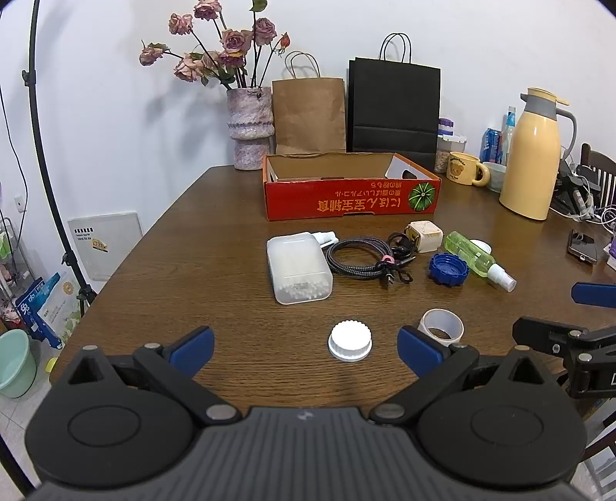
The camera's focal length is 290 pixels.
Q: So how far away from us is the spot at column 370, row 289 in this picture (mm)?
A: Approximately 336 millimeters
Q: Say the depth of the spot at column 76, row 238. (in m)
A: Approximately 1.002 meters
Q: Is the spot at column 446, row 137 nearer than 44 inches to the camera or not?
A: Yes
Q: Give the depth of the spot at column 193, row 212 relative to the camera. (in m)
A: Approximately 0.537 meters
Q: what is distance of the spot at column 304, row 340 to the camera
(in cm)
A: Approximately 27.1 centimeters
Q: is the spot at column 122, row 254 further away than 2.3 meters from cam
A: No
